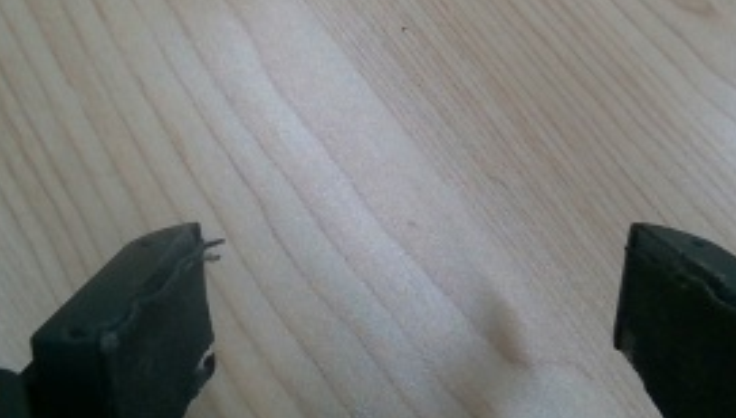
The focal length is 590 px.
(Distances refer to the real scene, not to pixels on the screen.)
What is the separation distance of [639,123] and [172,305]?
4.98 inches

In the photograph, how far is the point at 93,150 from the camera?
5.40 inches

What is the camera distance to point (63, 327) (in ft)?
0.216

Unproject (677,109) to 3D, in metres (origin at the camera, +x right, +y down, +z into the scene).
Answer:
(0.081, -0.026, 0.156)

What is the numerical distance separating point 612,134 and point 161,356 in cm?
12.3

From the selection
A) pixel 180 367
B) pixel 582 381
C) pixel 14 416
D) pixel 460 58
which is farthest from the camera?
pixel 460 58

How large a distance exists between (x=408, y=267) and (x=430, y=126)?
0.036 metres

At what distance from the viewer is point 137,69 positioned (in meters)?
0.144

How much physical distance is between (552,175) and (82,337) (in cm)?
11.5

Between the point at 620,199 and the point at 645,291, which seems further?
the point at 620,199

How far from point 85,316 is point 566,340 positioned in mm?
104

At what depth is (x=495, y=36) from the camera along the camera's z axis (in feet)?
0.513

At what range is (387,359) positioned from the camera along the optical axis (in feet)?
0.424

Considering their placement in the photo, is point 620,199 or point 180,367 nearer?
point 180,367

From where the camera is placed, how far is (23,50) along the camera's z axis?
5.61 inches

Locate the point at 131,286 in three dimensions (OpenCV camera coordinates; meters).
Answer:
(-0.030, 0.010, 0.075)

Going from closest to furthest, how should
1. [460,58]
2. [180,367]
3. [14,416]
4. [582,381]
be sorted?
1. [14,416]
2. [180,367]
3. [582,381]
4. [460,58]

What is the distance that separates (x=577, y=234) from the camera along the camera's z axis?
0.142 m

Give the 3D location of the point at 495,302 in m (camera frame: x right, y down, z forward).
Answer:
(0.029, 0.022, 0.135)

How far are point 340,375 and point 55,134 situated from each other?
8.6cm

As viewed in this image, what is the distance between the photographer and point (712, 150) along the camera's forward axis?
153 millimetres

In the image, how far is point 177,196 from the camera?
0.136 meters
